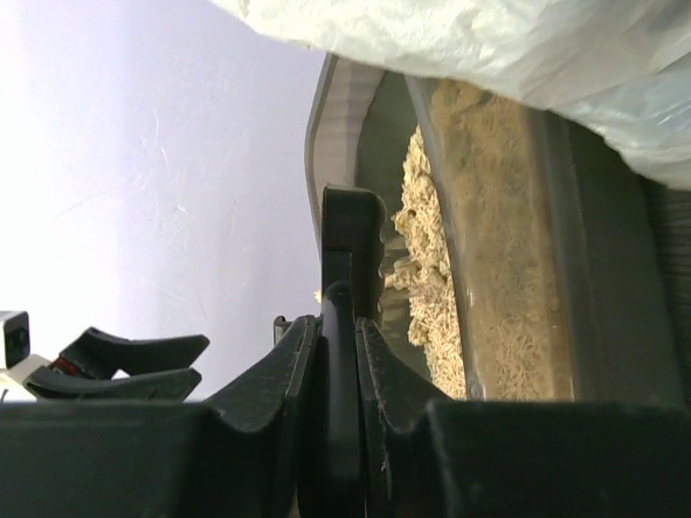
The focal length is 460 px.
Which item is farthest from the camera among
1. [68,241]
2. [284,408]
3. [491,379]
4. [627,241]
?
[68,241]

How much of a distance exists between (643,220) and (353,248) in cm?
11.9

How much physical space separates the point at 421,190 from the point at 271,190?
1.451ft

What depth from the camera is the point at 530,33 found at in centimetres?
10.4

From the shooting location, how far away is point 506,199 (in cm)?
16.8

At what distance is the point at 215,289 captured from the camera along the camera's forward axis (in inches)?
29.98

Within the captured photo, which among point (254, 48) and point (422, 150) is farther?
point (254, 48)

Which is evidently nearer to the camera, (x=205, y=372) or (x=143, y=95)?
(x=143, y=95)

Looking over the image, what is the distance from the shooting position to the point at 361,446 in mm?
86

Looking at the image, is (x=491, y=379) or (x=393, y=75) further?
(x=393, y=75)

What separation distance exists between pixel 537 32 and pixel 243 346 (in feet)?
2.424

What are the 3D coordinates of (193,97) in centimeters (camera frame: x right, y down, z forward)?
(-24.1, -25.5, 72.9)

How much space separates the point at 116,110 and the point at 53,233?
0.700 feet

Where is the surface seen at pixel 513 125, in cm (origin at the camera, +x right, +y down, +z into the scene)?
(6.4, -5.1, 17.6)

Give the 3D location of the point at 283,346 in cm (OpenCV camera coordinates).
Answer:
(-1.5, 2.2, 11.3)

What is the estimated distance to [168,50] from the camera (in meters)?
0.715

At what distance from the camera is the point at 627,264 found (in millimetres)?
172

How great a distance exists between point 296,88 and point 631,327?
0.695 m

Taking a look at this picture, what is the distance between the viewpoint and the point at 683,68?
121 millimetres

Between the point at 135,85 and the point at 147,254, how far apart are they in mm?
261

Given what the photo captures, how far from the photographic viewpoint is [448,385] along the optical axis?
351 mm

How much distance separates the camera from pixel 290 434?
0.070m

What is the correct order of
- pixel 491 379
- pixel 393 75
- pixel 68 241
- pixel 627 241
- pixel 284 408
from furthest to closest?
1. pixel 68 241
2. pixel 393 75
3. pixel 627 241
4. pixel 491 379
5. pixel 284 408
